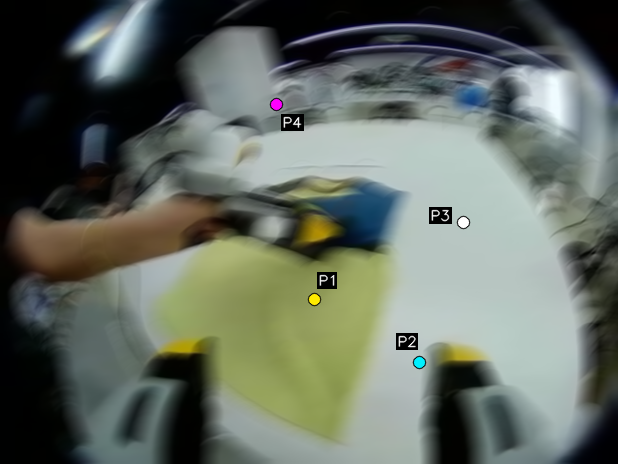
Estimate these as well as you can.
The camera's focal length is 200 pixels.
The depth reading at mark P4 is 210.6 cm.
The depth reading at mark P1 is 24.1 cm.
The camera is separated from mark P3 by 27.0 cm.
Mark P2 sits 15.9 cm from the camera.
